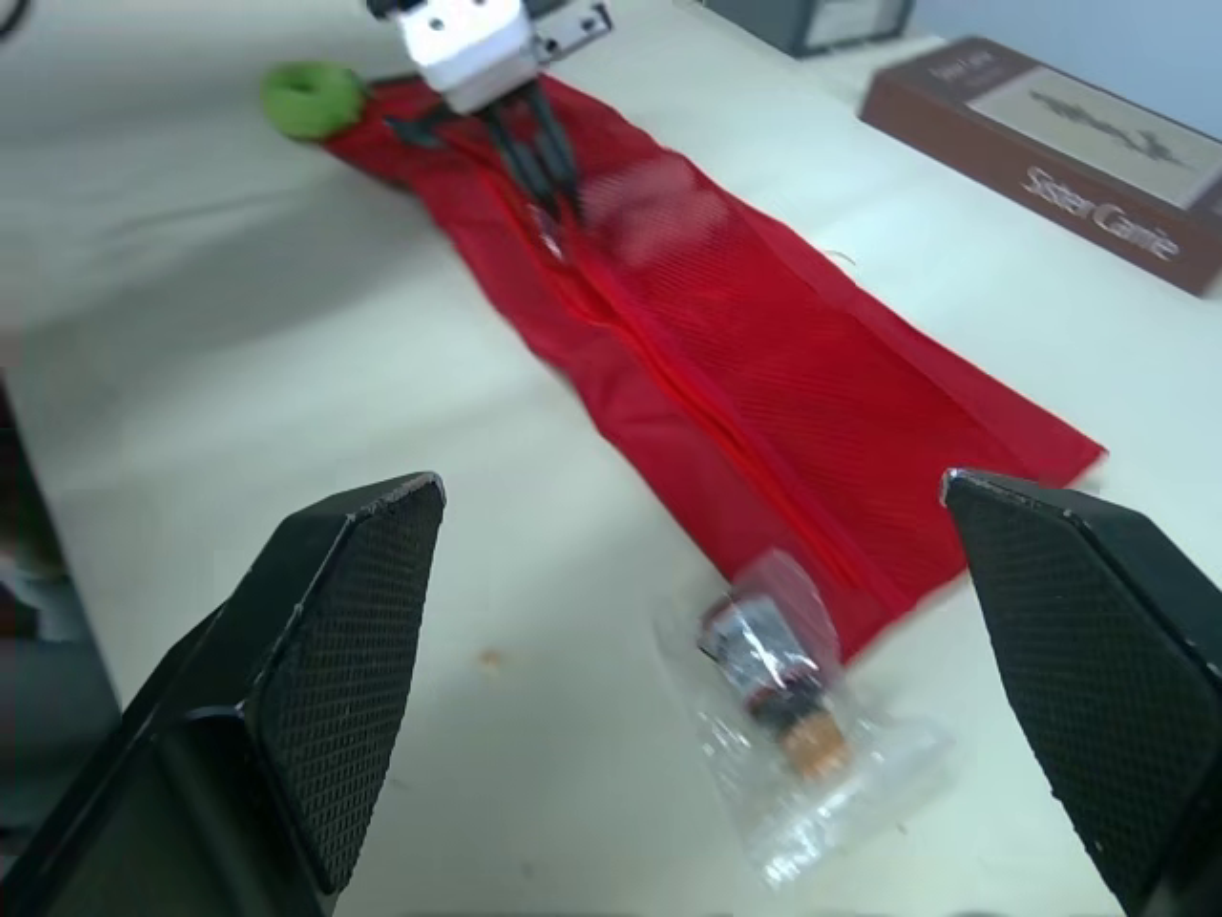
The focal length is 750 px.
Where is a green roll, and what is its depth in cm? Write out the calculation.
Location: (300, 90)
Endpoints: (264, 102), (363, 102)
Apparent size = 363 - 264 = 99 px
Real size ≈ 5.7 cm
Distance from the camera = focal length * real size / apparent size = 750 * 5.7 / 99 = 43.2 cm
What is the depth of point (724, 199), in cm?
44.4
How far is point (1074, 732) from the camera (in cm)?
7.3
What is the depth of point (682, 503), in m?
0.31
